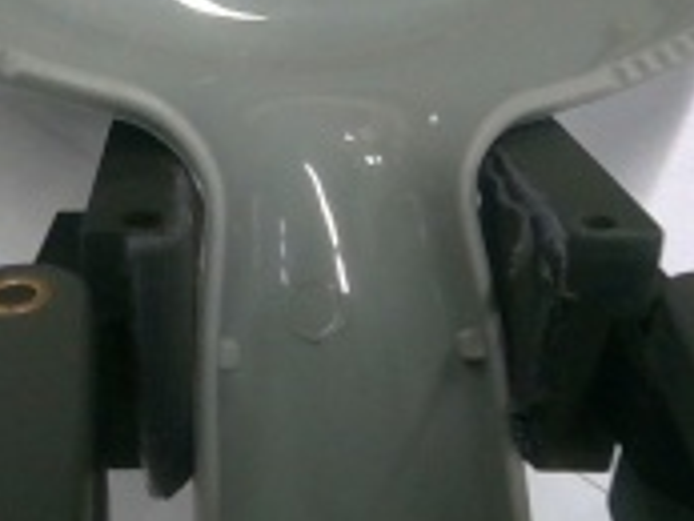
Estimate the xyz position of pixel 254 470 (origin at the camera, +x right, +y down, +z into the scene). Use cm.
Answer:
(-0.9, 2.0, 8.4)

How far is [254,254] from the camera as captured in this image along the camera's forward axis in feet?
0.30

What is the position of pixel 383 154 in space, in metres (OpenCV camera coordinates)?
(0.004, -0.012, 0.097)

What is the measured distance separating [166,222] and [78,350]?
0.054 feet

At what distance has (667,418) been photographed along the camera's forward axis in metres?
0.08

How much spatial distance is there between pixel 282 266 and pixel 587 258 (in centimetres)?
3.0

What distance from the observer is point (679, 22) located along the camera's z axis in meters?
0.10

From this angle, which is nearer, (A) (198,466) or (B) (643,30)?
(A) (198,466)

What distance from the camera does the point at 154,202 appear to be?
0.08 meters

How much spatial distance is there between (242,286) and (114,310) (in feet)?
0.05

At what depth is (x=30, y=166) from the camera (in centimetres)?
11.5

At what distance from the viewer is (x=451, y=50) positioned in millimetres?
111

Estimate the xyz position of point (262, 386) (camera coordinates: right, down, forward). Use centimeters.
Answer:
(-0.9, 1.3, 8.7)

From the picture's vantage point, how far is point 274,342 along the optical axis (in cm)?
8.8

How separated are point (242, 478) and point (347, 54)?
0.05 metres

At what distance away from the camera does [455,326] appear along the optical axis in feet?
0.30

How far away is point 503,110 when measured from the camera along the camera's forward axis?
97 mm

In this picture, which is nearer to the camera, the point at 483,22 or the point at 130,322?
the point at 130,322

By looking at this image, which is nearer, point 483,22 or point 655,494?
point 655,494

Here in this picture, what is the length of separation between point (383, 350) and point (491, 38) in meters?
0.05
